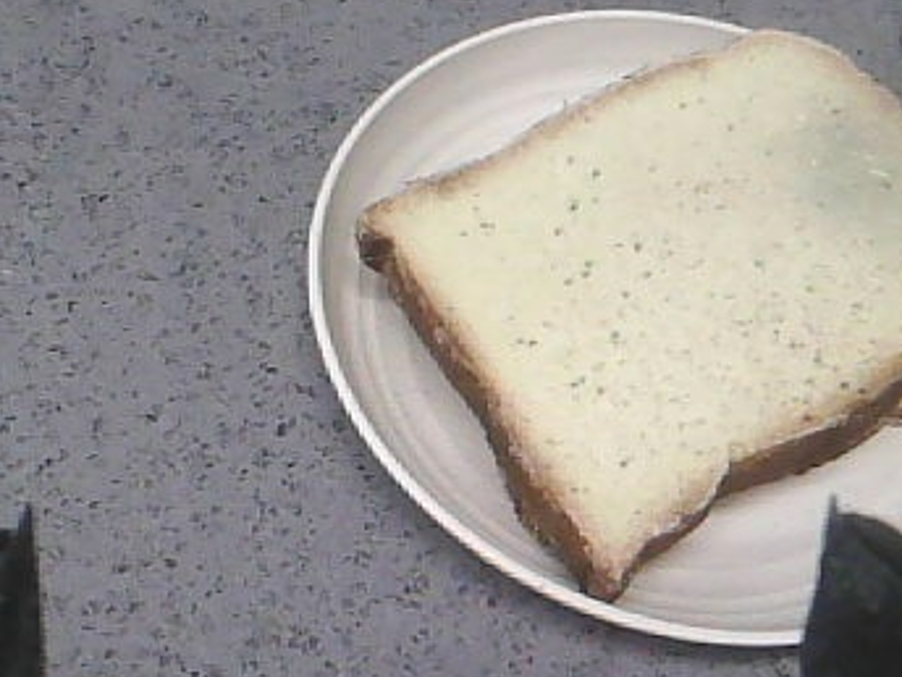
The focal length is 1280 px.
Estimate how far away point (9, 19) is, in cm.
40.1
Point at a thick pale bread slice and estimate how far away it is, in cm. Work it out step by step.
Pixel: (683, 295)
Edge pixels: (590, 97), (815, 463)
Apparent span = sqrt((815 - 590)^2 + (463 - 97)^2) = 430 px
True span: about 10.9 cm
Distance = focal length * true span / apparent span = 1280 * 10.9 / 430 = 32.4 cm
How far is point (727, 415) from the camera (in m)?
0.300
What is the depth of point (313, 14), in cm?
41.8
